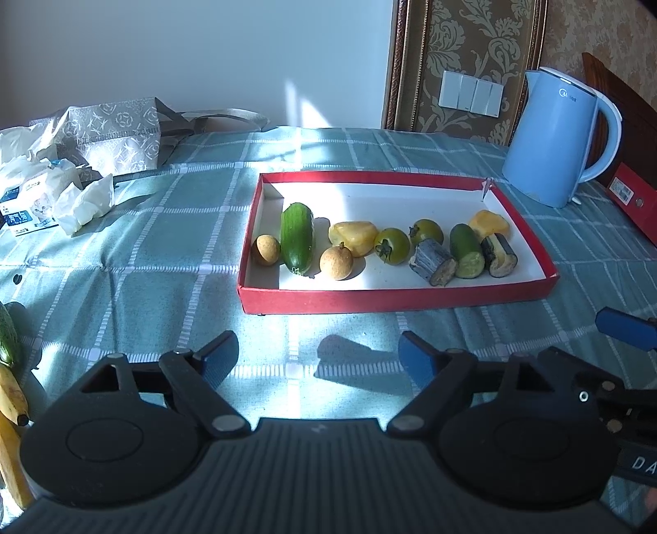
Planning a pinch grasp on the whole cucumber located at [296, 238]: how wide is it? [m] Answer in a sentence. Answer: The width across the whole cucumber located at [296, 238] works out to 0.030 meters.
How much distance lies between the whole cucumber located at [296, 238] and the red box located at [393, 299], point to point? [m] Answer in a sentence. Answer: Taking depth into account, the whole cucumber located at [296, 238] and the red box located at [393, 299] are 0.100 meters apart.
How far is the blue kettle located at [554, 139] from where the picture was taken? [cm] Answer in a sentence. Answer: From the viewpoint of this photo, the blue kettle located at [554, 139] is 35.9 centimeters away.
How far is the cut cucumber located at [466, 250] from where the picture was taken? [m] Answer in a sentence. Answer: In this image, the depth of the cut cucumber located at [466, 250] is roughly 0.266 meters.
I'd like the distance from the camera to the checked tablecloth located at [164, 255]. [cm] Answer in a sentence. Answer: Looking through the camera, the checked tablecloth located at [164, 255] is about 29.1 centimeters away.
